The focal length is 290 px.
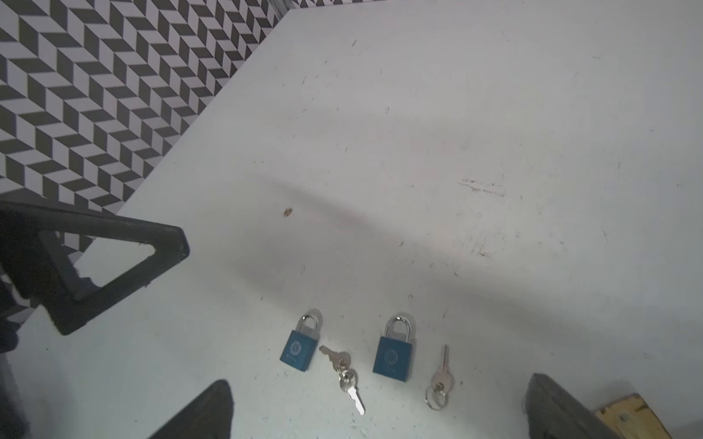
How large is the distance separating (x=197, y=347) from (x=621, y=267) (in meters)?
0.357

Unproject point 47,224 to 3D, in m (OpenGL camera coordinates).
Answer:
(-0.133, -0.003, -0.138)

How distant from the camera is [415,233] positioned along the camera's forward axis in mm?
252

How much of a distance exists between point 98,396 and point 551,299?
1.417ft

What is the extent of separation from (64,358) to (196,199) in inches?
8.91

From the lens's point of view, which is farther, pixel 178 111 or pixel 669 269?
pixel 178 111

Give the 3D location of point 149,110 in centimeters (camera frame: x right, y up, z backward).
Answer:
(-36.2, 18.2, -56.1)

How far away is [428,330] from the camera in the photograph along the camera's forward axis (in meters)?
0.206

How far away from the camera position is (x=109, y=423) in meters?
0.285

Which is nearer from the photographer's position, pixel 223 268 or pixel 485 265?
pixel 485 265

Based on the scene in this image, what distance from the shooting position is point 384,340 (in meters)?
0.206

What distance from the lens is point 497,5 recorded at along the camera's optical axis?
14.69 inches

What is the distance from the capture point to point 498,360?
0.178 metres

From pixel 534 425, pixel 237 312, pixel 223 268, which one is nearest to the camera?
pixel 534 425

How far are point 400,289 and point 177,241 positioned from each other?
0.515 feet

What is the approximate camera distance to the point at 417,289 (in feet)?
0.738

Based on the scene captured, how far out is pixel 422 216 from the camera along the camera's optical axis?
0.845 feet
